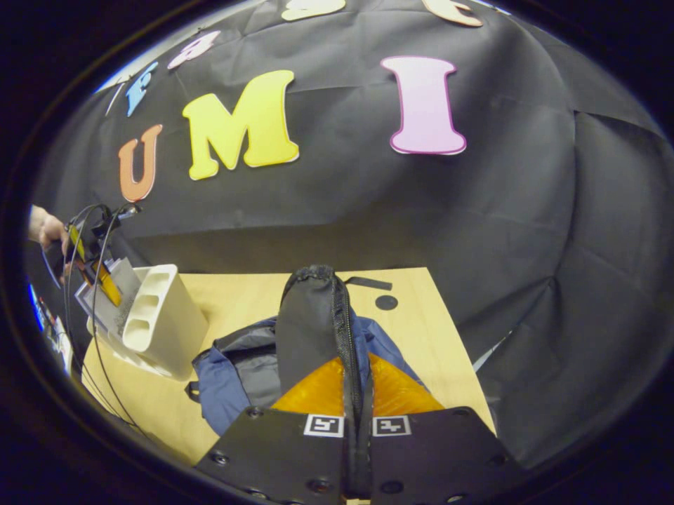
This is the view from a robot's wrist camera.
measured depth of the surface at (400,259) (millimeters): 651
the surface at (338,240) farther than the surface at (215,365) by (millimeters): 265
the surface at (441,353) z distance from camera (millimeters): 396
